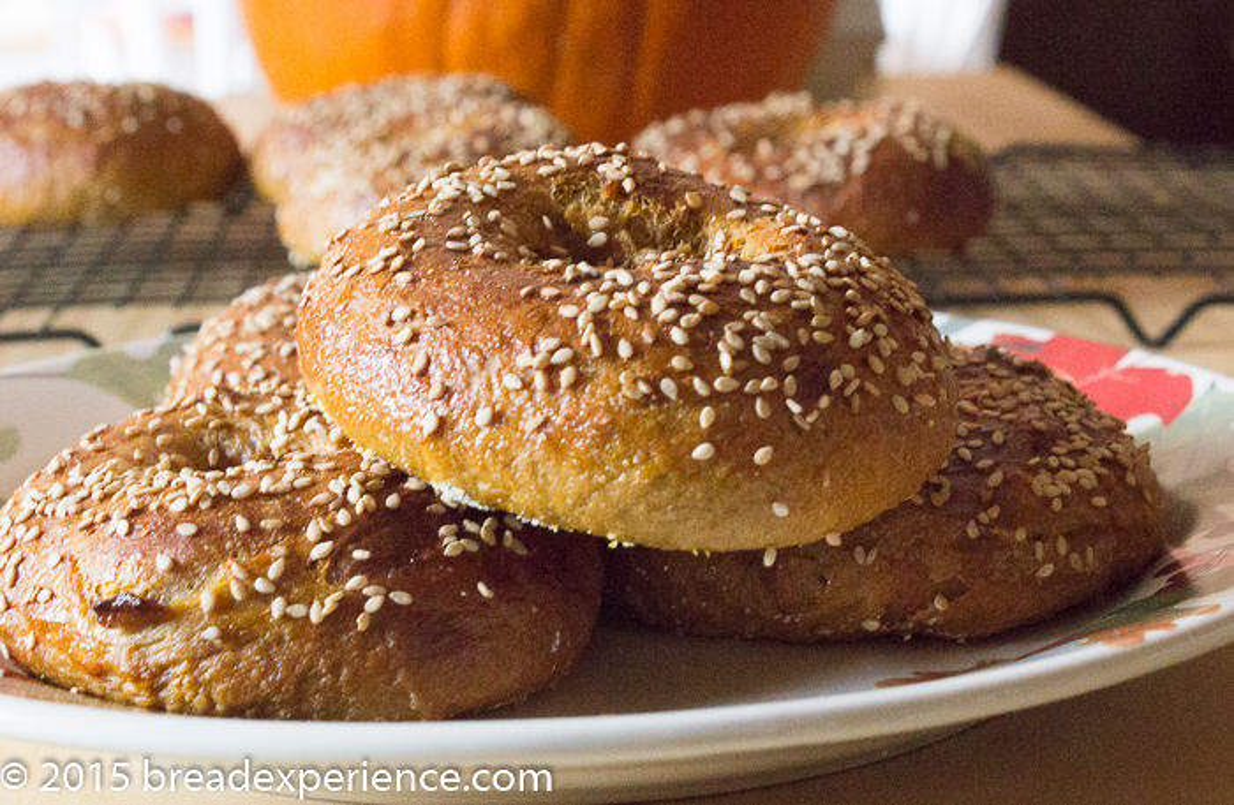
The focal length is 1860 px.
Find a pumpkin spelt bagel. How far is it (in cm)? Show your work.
Position in the image: (630, 356)
Edges: (307, 293), (952, 414)
Size in pixels = sqrt((952 - 307)^2 + (414 - 293)^2) = 656 px
True size: about 9.8 cm
Distance = focal length * true size / size in pixels = 1860 * 9.8 / 656 = 27.8 cm
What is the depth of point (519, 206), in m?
0.311
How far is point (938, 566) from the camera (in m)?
0.299
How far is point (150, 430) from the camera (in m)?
0.309
